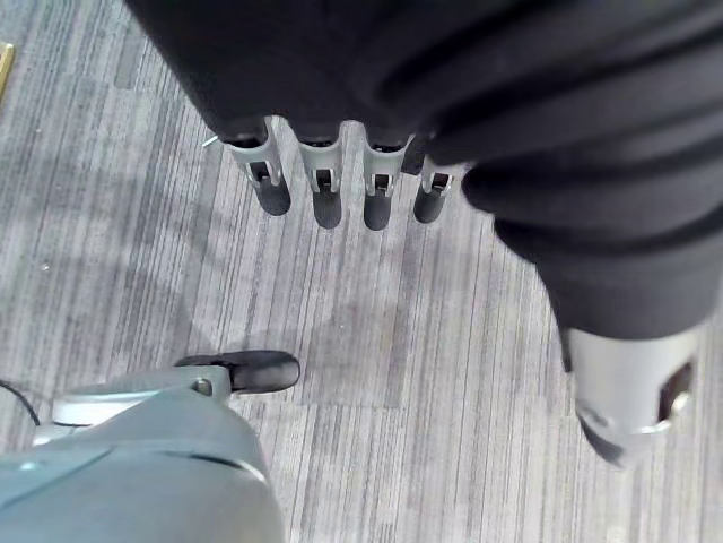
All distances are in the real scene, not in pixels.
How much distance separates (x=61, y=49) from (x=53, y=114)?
109 millimetres

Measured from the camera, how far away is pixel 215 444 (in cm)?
16.9

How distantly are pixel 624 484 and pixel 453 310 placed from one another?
48.5cm

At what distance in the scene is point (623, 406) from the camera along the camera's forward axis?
86mm

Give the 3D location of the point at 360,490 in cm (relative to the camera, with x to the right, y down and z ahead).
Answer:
(-1.5, 32.3, 58.4)

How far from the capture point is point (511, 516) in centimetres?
62.9

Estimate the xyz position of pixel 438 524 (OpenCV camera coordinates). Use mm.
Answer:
(115, 390, 603)

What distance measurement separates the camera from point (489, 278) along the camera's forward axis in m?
0.651

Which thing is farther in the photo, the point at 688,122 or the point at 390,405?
the point at 390,405

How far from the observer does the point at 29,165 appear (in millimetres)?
526

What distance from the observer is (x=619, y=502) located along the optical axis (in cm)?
68.6

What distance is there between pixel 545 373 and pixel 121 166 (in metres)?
0.797

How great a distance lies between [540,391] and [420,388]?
0.756ft

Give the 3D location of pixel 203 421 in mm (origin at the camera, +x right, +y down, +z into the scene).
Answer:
(-88, 67, 188)

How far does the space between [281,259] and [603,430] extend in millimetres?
537

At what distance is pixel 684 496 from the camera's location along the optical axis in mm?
747

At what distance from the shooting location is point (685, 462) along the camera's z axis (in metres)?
0.751

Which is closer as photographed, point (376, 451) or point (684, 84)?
point (684, 84)

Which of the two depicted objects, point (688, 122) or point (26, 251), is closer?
point (688, 122)

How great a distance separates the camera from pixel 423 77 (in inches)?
2.38

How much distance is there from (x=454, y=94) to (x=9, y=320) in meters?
0.703
